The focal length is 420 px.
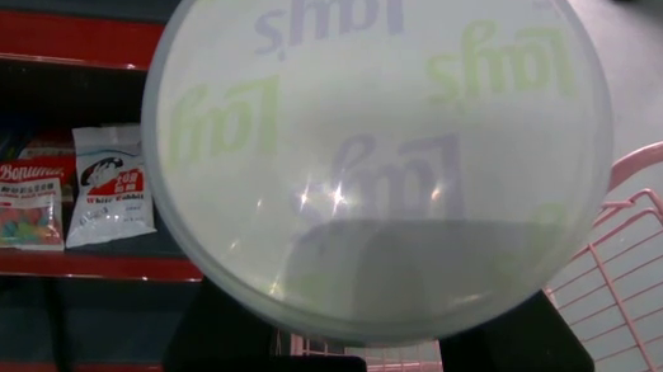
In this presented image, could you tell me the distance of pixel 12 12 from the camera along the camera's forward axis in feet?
1.092

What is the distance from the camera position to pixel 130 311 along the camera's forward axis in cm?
97.8

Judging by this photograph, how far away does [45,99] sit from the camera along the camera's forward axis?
76.0 centimetres

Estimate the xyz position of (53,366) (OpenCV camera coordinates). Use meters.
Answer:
(-0.625, 0.405, 0.912)

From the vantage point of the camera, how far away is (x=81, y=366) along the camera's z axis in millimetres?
908

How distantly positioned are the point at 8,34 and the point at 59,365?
84.2 centimetres

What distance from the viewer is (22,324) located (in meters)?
0.938

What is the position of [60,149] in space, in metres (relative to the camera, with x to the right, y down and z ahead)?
(-0.485, -0.065, 0.719)

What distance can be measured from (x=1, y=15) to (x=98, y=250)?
0.409 metres

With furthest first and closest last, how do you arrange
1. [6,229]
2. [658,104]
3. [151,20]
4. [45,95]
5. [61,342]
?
[658,104] → [61,342] → [45,95] → [6,229] → [151,20]

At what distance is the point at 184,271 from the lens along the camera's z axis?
2.185 ft

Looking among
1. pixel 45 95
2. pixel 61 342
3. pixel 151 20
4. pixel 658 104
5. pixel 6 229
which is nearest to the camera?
pixel 151 20

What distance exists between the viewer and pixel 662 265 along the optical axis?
4.893 feet

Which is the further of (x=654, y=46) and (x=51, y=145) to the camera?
(x=654, y=46)

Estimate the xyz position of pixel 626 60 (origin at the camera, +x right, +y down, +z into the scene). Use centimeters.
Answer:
(178.3, -76.4, 256.1)

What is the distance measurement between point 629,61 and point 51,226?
306.0 cm

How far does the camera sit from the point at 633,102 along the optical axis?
2.346 metres

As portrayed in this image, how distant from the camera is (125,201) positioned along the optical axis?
671mm

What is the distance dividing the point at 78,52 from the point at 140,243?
1.270 ft

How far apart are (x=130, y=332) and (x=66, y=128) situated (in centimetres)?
48.6

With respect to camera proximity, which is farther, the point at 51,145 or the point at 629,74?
the point at 629,74

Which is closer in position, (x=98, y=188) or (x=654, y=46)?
(x=98, y=188)
